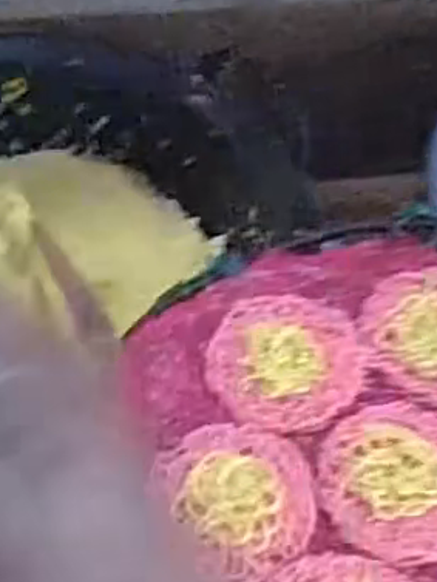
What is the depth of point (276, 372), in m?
0.483
